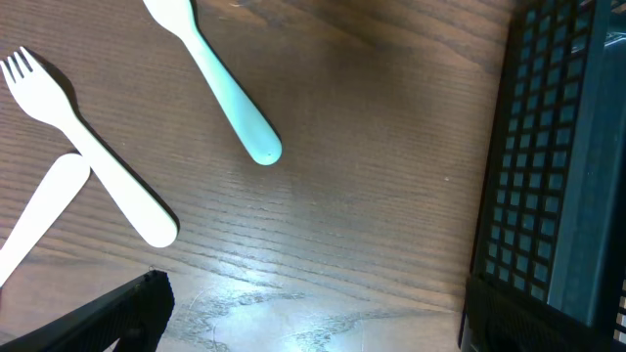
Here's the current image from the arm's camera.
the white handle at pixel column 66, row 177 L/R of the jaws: left
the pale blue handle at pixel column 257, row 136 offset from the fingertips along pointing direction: 5 inches
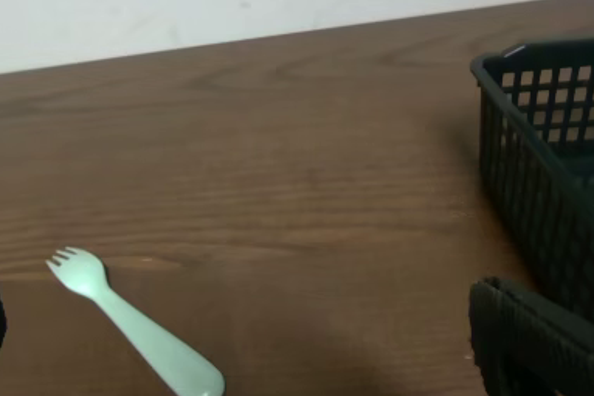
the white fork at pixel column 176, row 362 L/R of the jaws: left
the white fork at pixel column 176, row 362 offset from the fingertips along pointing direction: 4 inches
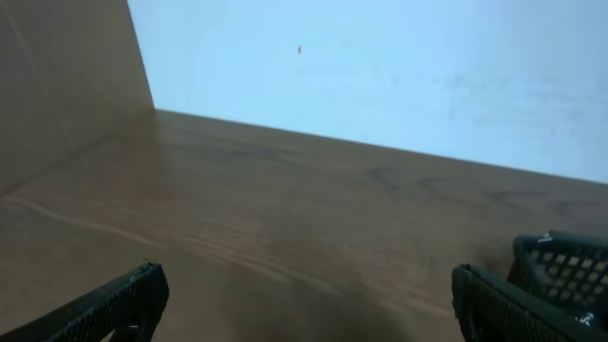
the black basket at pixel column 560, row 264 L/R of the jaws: right
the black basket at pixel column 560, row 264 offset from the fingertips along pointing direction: 7 inches
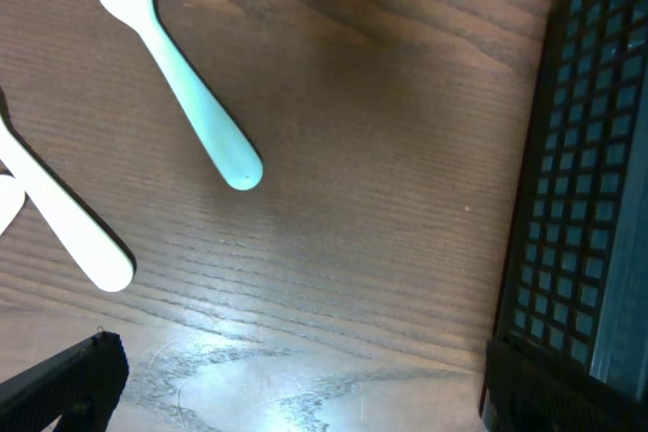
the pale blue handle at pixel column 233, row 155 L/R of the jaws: left
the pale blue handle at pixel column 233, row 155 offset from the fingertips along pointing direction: 5 inches
